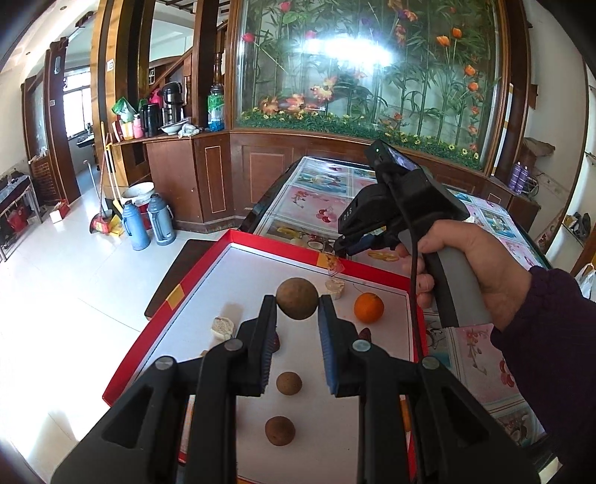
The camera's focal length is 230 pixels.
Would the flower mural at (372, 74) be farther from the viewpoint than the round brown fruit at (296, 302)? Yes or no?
Yes
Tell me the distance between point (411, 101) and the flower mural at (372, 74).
Around 29.2 cm
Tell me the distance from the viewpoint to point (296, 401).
Around 16.1 cm
